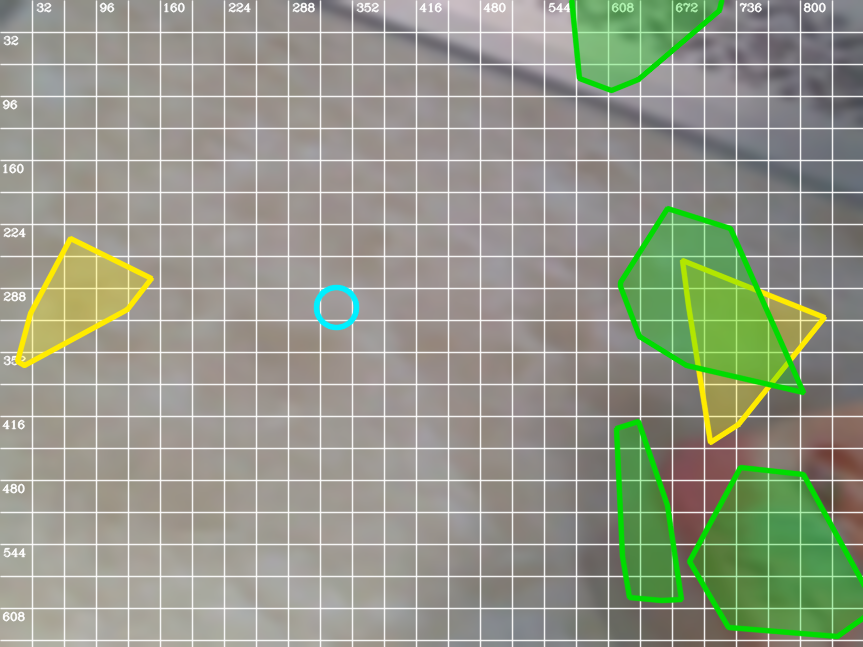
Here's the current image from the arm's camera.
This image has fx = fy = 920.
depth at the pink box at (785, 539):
32 cm
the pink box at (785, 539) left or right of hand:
right
